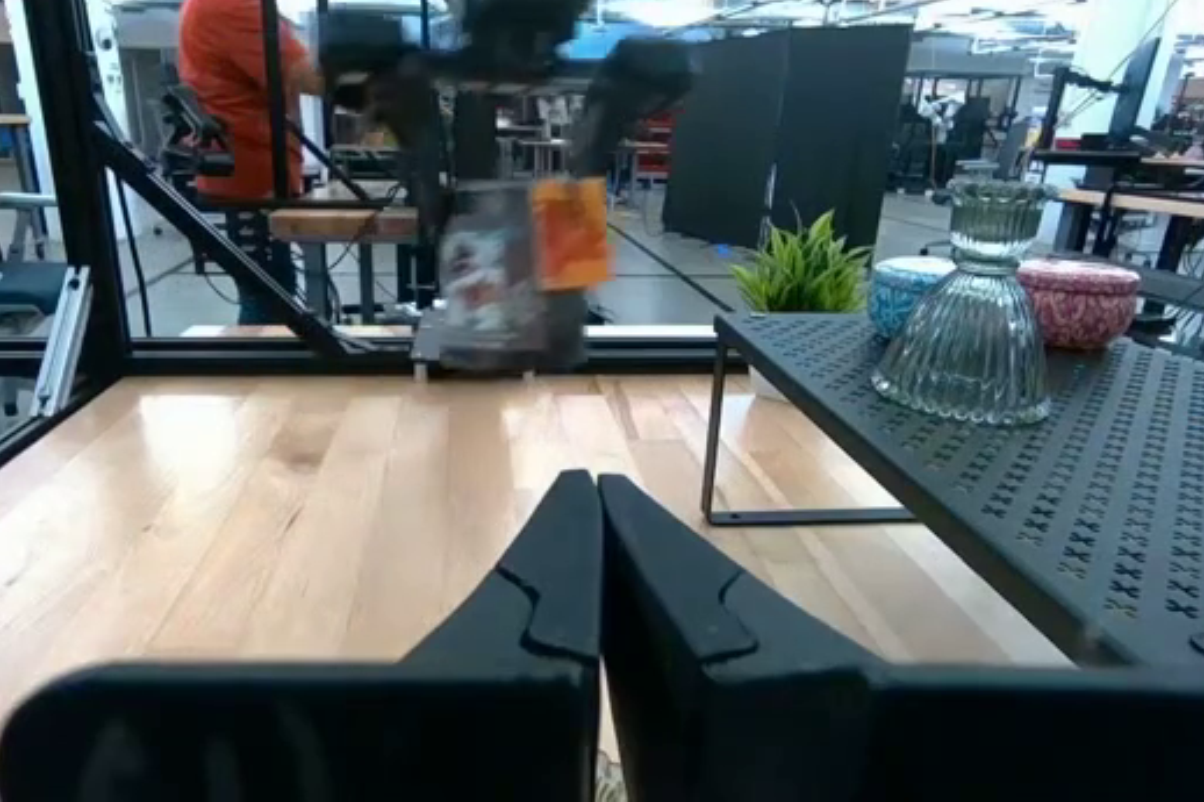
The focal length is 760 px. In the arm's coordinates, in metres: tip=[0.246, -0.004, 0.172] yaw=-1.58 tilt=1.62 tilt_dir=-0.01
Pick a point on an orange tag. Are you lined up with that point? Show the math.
Orange tag: at (570, 240)
Where the gripper would land, going straight down: below the picture
Offset right in the picture ≈ 0.008 m
Offset up in the picture ≈ 0.261 m
Picture right, in the arm's axes = (cos(yaw), sin(yaw)) = (cos(-1.58), sin(-1.58)) = (-0.009, -1.000)
Picture up, in the arm's axes = (-sin(yaw), cos(yaw)) = (1.000, -0.009)
Move = offset right * picture right + offset up * picture up = 0.008 * (-0.009, -1.000) + 0.261 * (1.000, -0.009) = (0.261, -0.010) m
New position = tip + move = (0.246, -0.004) + (0.261, -0.010) = (0.507, -0.014) m
Distance to move = sqrt(0.261^2 + (-0.010)^2) = 0.261 m
Lined up (within 0.02 m)? 0.261 >= 0.02, so no
